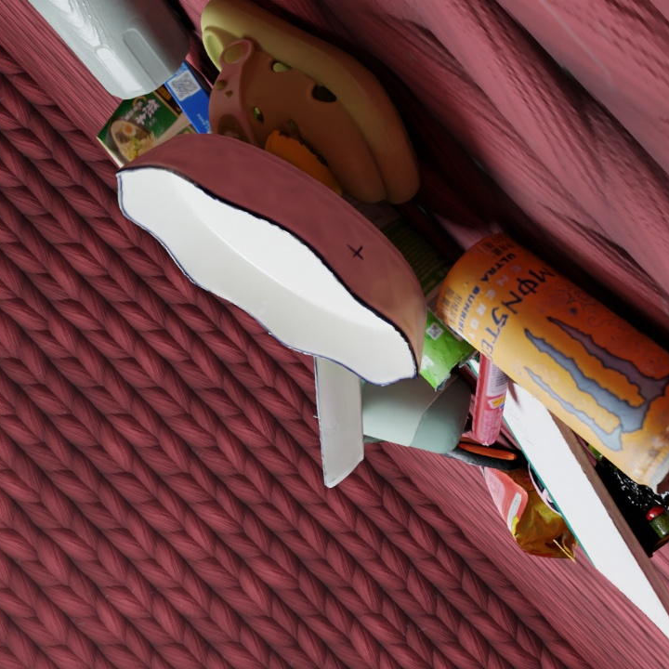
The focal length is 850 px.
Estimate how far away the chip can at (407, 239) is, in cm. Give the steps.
Edges: (284, 129), (453, 374)
Physical span parallel to the image plane ≈ 20.5 cm
Span in pixels = √((453 - 284)² + (374 - 129)²) = 298 px
Depth = focal length · physical span / span in pixels = 850 · 20.5 / 298 = 58.5 cm
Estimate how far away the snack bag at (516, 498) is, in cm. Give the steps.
Edges: (470, 439), (551, 557)
Physical span parallel to the image plane ≈ 16.4 cm
Span in pixels = √((551 - 470)² + (557 - 439)²) = 143 px
Depth = focal length · physical span / span in pixels = 850 · 16.4 / 143 = 97.5 cm
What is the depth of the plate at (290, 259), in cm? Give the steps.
Edges: (122, 167), (418, 373)
Physical span parallel to the image plane ≈ 21.0 cm
Span in pixels = √((418 - 122)² + (373 - 167)²) = 361 px
Depth = focal length · physical span / span in pixels = 850 · 21.0 / 361 = 49.4 cm
